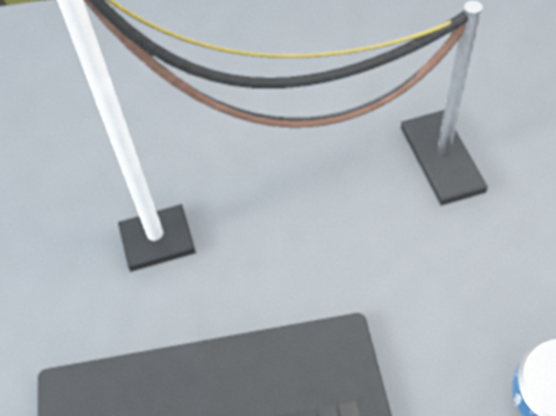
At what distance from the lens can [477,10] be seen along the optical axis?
0.66 metres

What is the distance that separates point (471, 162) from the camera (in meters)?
0.81

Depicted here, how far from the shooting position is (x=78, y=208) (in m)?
0.82

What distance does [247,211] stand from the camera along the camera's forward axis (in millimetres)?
810

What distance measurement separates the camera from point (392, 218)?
2.604ft

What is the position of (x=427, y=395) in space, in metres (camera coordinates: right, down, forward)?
(0.136, 0.171, 0.682)

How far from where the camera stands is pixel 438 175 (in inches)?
31.62

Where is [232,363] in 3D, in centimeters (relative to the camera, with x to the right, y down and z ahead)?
(-4.3, 14.6, 69.7)

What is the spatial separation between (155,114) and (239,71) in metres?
0.12

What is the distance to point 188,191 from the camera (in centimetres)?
83.0

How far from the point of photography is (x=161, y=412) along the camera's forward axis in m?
0.67

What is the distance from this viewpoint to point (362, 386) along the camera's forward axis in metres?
0.68

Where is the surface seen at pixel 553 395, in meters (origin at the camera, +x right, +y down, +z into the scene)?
(0.234, 0.159, 0.640)
